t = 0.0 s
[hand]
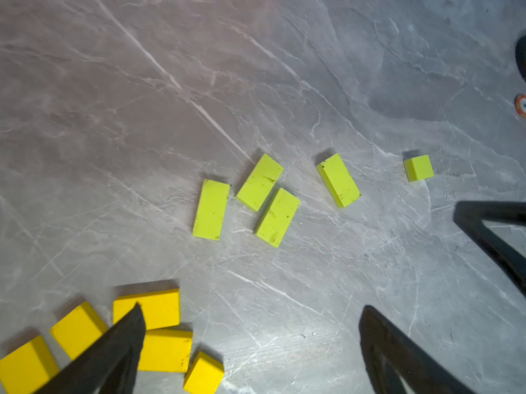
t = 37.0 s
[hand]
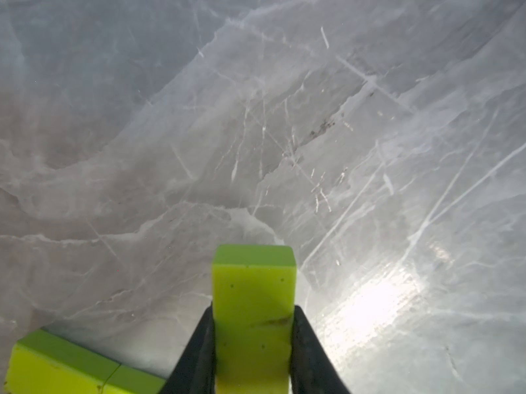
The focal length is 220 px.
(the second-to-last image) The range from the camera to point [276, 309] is 257mm.
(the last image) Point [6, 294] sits 138mm from the camera.
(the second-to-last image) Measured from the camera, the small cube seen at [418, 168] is 312mm away.
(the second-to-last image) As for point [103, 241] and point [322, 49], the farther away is point [322, 49].
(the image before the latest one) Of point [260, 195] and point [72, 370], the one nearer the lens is point [72, 370].
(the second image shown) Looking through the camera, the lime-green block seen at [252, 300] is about 84mm away.
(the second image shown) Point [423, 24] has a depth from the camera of 117mm.
